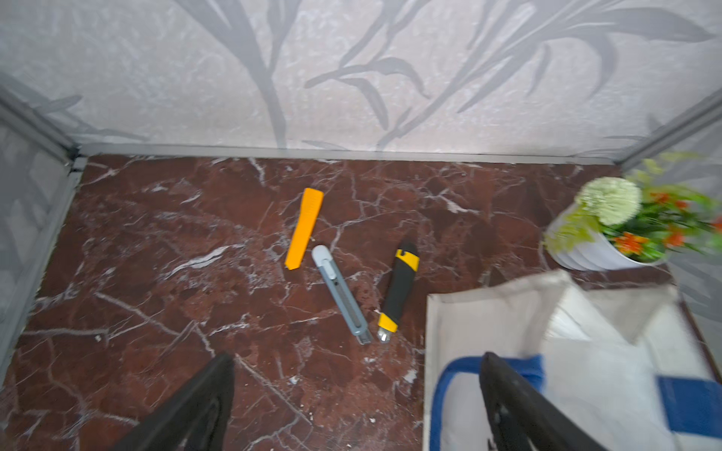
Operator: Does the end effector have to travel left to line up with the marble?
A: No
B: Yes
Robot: B: Yes
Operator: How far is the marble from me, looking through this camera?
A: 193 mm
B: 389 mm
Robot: B: 389 mm
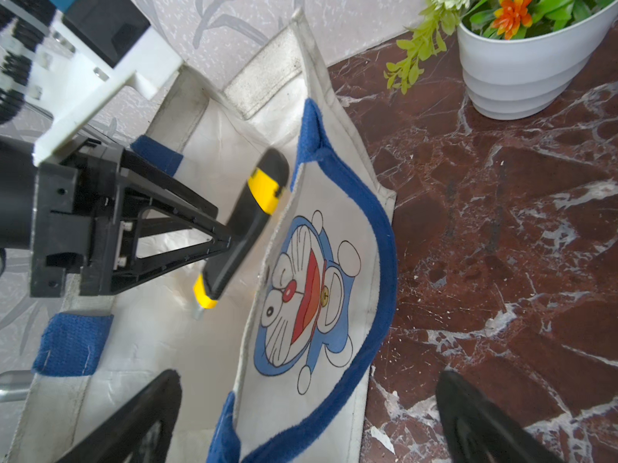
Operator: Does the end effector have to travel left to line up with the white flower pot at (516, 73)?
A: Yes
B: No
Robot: B: No
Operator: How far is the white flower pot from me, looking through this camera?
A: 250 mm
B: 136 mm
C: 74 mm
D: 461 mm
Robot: A: 250 mm
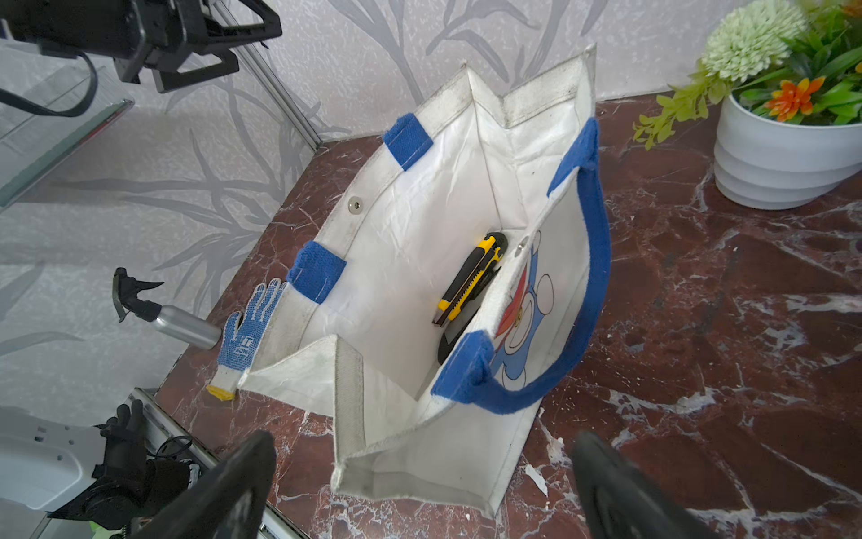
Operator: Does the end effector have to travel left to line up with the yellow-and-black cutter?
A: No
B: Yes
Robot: A: No
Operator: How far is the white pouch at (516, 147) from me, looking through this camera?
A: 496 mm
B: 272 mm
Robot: B: 272 mm
